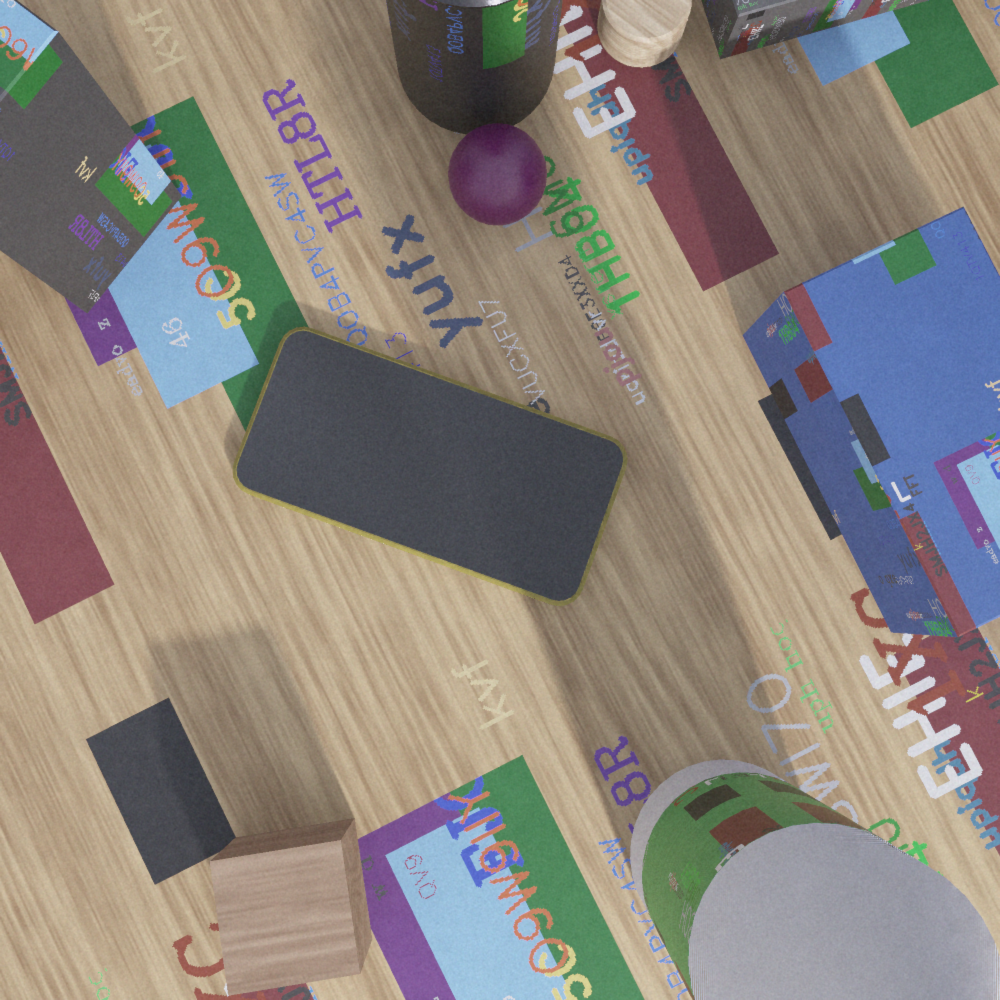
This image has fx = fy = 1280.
| depth to the ball located at [497, 174] | 494 millimetres |
| distance camera to the phone located at [430, 466] | 515 millimetres |
| depth at the spot at [75, 155] | 434 millimetres |
| the box located at [901, 417] distance from lens | 450 millimetres |
| measured depth of the cube located at [291, 906] | 461 millimetres |
